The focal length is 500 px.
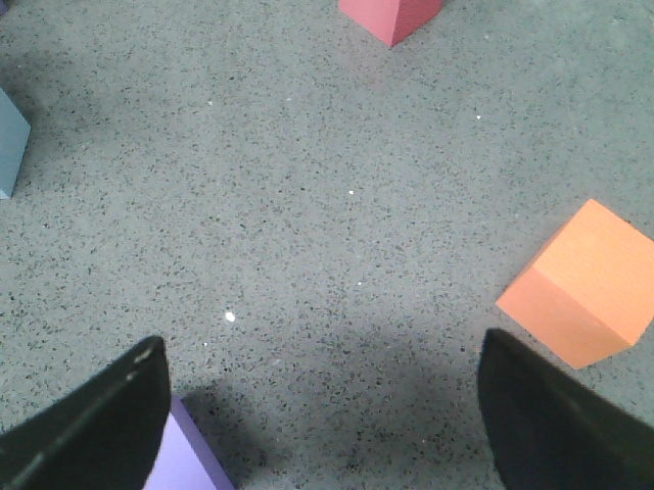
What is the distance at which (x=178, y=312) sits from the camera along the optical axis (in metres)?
0.309

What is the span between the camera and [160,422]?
0.108 meters

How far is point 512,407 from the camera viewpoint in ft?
0.323

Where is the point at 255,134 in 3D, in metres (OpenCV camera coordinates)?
(-0.050, -0.073, 0.372)

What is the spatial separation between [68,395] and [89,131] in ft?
1.061

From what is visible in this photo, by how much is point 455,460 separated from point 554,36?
35.2cm

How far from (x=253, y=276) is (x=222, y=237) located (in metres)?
0.035

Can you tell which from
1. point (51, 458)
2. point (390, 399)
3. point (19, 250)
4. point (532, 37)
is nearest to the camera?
point (51, 458)

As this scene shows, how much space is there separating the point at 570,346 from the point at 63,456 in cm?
28.3

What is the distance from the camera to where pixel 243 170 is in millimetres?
357

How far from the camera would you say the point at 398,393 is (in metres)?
0.293

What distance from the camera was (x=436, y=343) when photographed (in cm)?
30.7

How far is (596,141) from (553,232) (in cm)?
9.2

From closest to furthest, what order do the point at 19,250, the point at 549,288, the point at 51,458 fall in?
the point at 51,458 < the point at 549,288 < the point at 19,250

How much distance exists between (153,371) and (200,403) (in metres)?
0.199

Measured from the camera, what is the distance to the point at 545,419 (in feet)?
0.285

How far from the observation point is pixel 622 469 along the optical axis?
0.215 ft

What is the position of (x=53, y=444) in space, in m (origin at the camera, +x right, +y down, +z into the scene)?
(-0.038, 0.030, 0.072)

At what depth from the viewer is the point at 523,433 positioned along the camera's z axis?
0.095 metres

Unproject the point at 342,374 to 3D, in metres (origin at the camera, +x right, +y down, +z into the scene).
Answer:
(0.011, 0.083, 0.297)

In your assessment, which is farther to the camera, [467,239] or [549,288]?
[467,239]

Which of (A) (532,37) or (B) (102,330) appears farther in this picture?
(A) (532,37)

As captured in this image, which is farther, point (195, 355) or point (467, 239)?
point (467, 239)
